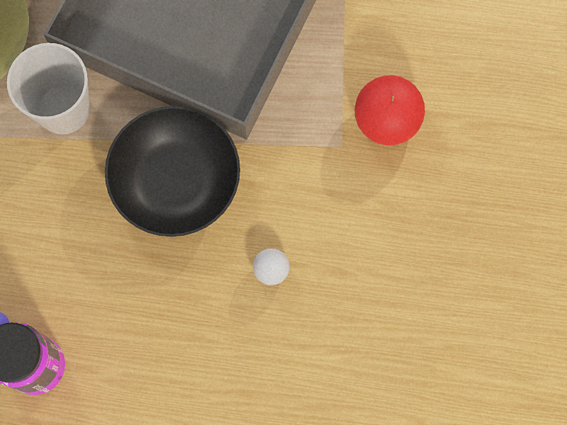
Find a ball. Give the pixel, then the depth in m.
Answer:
[271,266], 1.301 m

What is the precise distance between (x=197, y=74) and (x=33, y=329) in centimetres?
35.9

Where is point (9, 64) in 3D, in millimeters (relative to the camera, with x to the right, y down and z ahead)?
(-309, -167, 1373)

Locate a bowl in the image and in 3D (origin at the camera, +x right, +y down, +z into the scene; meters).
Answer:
[172,171], at (-0.124, -0.046, 1.361)

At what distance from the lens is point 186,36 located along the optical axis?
1.398 metres

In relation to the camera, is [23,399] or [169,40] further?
[169,40]

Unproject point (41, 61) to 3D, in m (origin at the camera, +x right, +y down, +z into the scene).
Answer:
(-0.263, -0.164, 1.323)

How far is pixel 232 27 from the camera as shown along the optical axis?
1400 millimetres

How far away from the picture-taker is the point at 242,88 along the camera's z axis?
4.539ft

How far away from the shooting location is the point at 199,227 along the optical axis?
130.8 cm

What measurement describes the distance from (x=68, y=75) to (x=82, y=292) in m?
0.243

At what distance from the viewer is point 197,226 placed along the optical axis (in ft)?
4.325

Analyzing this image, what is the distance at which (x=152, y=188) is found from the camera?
135.6 centimetres

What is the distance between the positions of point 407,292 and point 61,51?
17.99 inches

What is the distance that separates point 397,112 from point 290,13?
0.631 feet

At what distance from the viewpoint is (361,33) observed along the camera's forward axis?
1.403m

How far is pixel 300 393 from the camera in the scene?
51.56 inches
